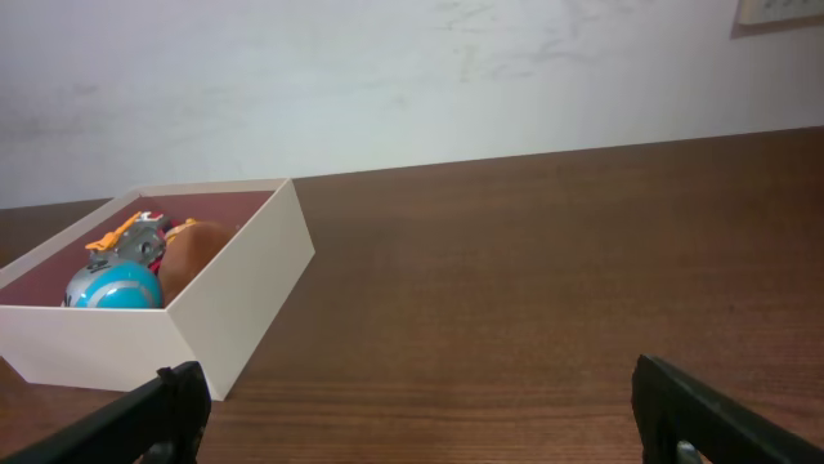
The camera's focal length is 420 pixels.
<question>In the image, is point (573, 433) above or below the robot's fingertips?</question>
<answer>Below</answer>
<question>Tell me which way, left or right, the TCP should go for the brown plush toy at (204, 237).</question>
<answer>Left</answer>
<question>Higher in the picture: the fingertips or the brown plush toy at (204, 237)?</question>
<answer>The brown plush toy at (204, 237)</answer>
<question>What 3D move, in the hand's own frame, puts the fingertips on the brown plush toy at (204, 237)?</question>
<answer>17.4 centimeters left, 8.0 centimeters down, 24.3 centimeters forward</answer>
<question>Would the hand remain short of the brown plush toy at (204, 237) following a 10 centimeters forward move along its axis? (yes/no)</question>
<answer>Yes</answer>
